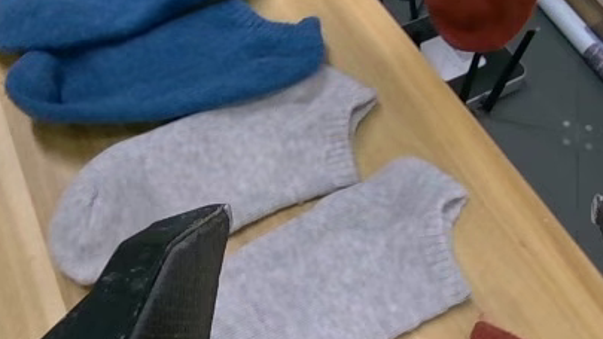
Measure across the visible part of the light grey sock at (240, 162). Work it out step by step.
Actual span ≈ 17.4 cm
Edges: (50, 233), (360, 118)
Span in pixels = √((360 - 50)² + (233 - 118)²) = 331 px
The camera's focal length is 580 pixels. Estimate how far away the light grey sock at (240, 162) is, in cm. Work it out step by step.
Distance from the camera = focal length · actual span / span in pixels = 580 · 17.4 / 331 = 30.5 cm
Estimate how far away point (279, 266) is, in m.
0.285
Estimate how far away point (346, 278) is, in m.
0.281
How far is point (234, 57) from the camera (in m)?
0.360
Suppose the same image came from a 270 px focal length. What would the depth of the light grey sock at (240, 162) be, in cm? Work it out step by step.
Distance from the camera = focal length · actual span / span in pixels = 270 · 17.4 / 331 = 14.2 cm
